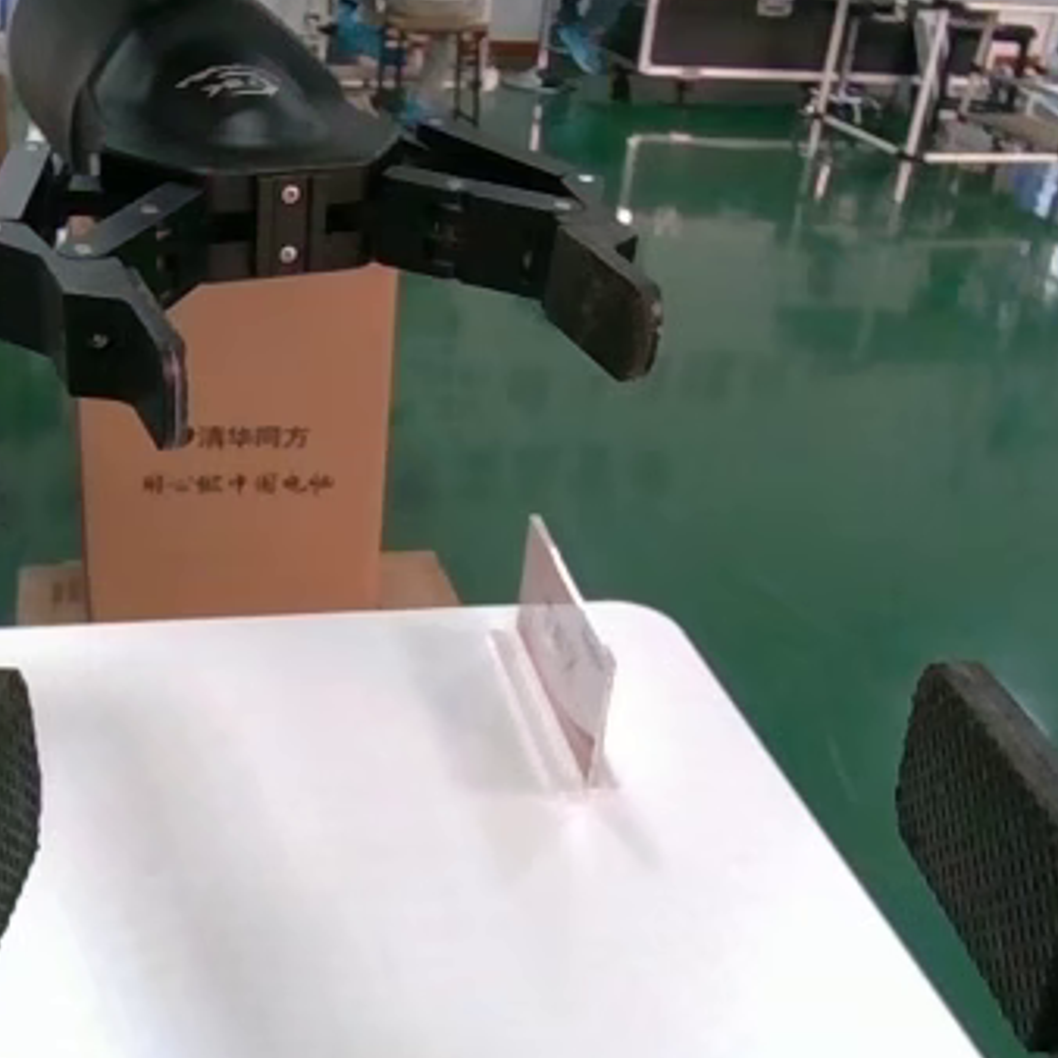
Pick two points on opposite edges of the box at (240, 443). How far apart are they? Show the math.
Real span ≈ 43.5 cm
Edge pixels: (81, 451), (388, 437)
Span in the image = √((388 - 81)² + (451 - 437)²) = 307 px
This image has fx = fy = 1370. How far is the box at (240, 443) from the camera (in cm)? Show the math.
Depth = focal length × real span / span in the image = 1370 × 43.5 / 307 = 194.1 cm
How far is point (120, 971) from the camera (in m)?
0.743
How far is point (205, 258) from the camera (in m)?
0.346
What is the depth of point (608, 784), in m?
0.877
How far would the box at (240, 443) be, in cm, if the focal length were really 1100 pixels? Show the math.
Depth = focal length × real span / span in the image = 1100 × 43.5 / 307 = 155.9 cm
